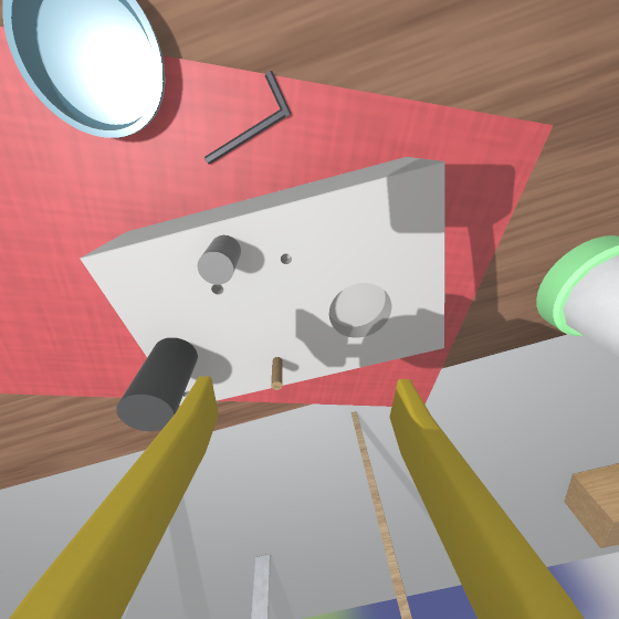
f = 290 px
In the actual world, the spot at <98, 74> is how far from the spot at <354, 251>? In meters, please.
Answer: 0.176
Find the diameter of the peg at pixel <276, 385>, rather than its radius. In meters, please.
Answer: 0.007
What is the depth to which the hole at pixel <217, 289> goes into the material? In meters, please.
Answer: 0.010
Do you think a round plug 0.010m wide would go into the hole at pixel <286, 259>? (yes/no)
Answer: No
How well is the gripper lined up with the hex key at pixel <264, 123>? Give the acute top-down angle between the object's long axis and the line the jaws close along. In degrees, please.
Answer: 28
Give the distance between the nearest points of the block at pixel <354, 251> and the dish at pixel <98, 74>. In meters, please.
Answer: 0.052
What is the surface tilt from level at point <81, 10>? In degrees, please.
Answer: 0
